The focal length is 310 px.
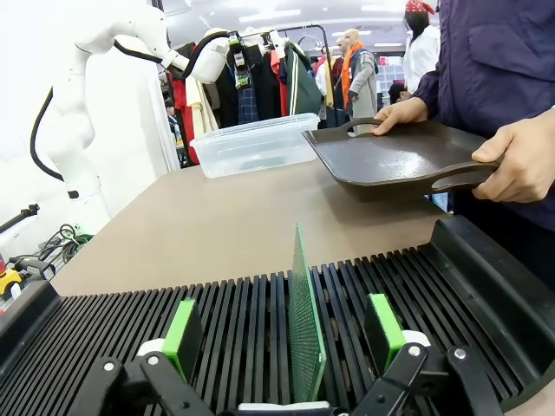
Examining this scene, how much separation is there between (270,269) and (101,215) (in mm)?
766

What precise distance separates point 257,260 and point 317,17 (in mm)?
6260

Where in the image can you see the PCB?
(303, 325)

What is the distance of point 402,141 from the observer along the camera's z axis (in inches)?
22.11

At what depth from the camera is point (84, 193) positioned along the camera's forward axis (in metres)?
0.832

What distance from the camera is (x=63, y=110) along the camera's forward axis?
2.452 ft

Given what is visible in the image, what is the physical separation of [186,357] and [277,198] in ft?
1.470

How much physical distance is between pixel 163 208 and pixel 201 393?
0.511m

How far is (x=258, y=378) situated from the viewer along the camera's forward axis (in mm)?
173

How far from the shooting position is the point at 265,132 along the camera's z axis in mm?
703

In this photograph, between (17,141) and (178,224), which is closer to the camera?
(178,224)

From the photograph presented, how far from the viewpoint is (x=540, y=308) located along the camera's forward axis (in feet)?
0.449

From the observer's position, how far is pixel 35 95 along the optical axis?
1658mm

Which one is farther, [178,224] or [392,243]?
[178,224]

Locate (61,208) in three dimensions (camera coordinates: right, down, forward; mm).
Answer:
(-1643, -45, 1969)

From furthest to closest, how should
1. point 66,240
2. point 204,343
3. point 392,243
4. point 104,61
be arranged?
point 104,61 → point 66,240 → point 392,243 → point 204,343

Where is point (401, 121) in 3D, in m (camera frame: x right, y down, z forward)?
(0.272, -0.205, 0.636)

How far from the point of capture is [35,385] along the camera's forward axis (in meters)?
0.167
